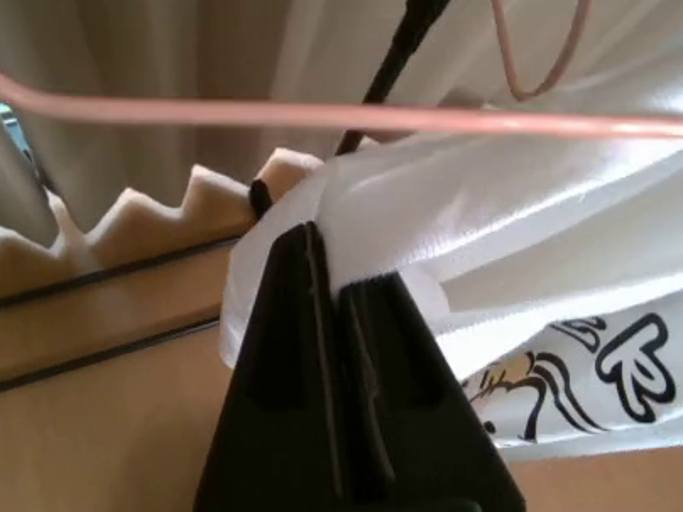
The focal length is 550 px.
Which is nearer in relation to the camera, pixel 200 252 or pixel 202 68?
pixel 202 68

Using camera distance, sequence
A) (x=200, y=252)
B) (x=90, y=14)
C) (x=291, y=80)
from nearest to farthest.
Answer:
(x=90, y=14)
(x=291, y=80)
(x=200, y=252)

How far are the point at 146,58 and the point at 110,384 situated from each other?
25.67 inches

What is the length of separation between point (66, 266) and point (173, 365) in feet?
1.019

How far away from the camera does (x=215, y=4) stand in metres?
0.689

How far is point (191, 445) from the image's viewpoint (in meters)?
1.057

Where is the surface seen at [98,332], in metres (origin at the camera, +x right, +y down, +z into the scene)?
(-0.502, 0.158, 1.078)

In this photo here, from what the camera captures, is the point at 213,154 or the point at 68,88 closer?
the point at 68,88

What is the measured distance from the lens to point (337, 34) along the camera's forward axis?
2.709 ft

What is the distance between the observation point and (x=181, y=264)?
1.170 m

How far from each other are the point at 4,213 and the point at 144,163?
0.900 feet

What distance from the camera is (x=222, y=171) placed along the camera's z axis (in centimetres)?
116.4

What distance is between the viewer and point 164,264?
1.160 m

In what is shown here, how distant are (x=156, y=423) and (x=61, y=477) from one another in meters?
0.200

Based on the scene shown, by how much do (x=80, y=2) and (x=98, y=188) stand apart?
455mm

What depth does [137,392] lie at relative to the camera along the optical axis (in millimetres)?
1060

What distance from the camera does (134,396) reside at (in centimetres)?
105.6

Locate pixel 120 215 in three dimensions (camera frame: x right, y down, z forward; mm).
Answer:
(-487, -89, 1162)

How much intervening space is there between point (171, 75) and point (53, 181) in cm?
34.3

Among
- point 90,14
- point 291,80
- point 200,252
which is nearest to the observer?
point 90,14

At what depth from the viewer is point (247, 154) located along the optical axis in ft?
3.585

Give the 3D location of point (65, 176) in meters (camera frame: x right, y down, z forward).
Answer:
(-0.490, -0.141, 0.922)
